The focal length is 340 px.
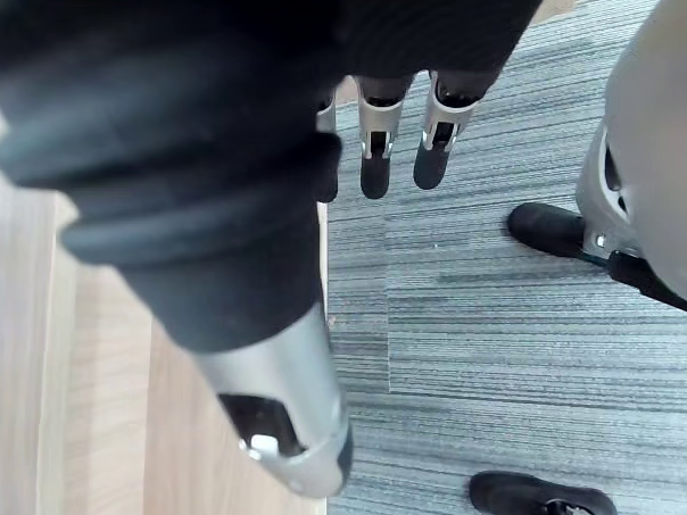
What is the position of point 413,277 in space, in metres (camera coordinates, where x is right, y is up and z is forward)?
(0.121, -0.036, 0.602)

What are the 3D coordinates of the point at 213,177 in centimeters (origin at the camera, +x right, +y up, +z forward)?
(-1.8, 1.1, 4.8)

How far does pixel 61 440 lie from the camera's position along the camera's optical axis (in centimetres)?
22.2

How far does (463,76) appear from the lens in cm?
9.9

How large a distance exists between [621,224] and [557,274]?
11.30 inches

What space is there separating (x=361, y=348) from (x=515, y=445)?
27.8 cm

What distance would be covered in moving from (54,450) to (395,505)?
1.705ft

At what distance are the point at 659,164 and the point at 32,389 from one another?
364 millimetres

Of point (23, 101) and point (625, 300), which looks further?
point (625, 300)

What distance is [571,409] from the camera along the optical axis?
1.632 feet

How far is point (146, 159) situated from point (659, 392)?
654mm

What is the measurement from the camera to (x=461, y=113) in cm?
12.5

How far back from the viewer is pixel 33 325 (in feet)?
0.745

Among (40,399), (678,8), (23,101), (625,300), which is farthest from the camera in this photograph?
(625,300)

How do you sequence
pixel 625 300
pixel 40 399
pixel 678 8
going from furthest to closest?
pixel 625 300
pixel 40 399
pixel 678 8

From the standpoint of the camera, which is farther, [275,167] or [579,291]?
[579,291]

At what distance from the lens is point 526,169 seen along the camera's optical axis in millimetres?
568

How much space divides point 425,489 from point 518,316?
31.5 centimetres

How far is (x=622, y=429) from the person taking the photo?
1.555 ft

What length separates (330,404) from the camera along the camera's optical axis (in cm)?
7.1

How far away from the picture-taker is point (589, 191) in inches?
11.43

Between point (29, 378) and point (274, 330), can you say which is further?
point (29, 378)

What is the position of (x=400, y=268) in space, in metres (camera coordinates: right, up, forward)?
(0.101, -0.020, 0.612)
